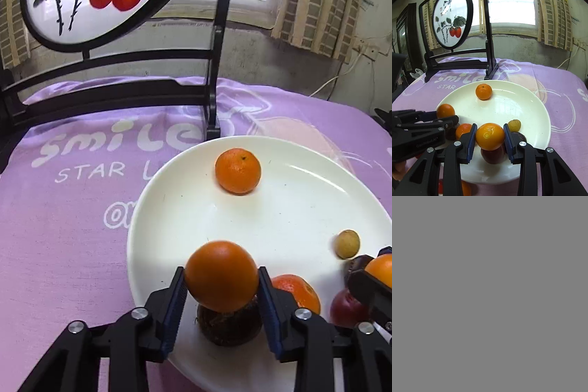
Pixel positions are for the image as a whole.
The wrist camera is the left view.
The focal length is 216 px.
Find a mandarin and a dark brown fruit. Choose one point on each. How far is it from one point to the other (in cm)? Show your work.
Mandarin: at (238, 170), depth ≈ 18.9 cm
Dark brown fruit: at (229, 326), depth ≈ 11.8 cm
Gap across the image ≈ 10.8 cm
Depth gap = 18.9 - 11.8 = 7.1 cm
Total distance = sqrt(gap across the image^2 + depth gap^2) = sqrt(10.8^2 + 7.1^2) = 12.9 cm
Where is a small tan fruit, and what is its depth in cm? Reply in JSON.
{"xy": [348, 244], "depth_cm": 16.8}
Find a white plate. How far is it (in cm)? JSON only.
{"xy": [294, 214], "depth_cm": 20.5}
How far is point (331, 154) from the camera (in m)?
0.262
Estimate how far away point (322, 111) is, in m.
0.350
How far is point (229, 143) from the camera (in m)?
0.215
